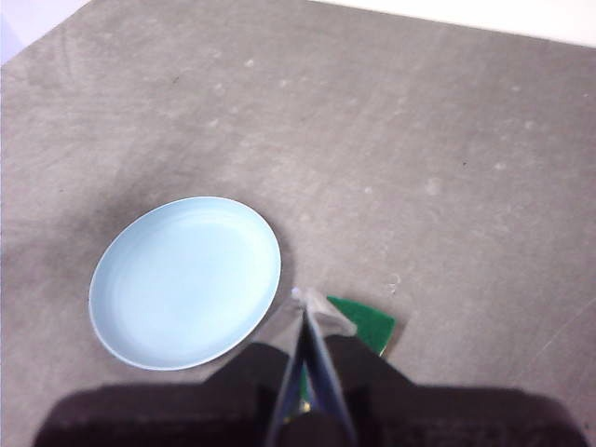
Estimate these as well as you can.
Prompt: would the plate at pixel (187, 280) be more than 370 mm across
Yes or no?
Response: No.

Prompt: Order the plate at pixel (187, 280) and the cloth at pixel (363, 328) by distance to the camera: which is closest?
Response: cloth

